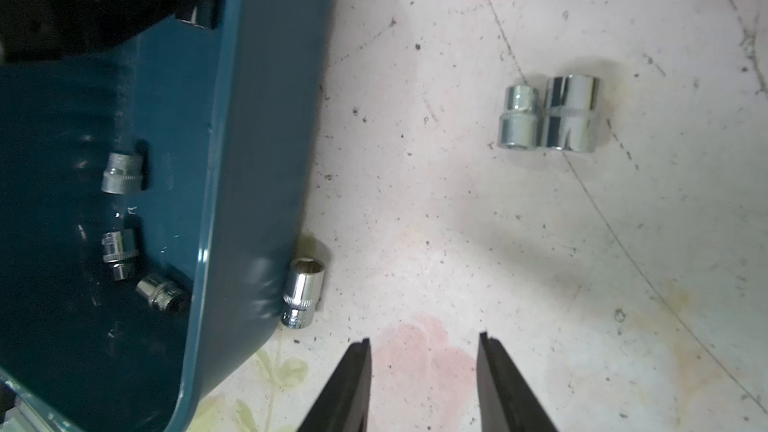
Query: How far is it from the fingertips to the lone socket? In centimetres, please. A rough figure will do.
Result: about 9 cm
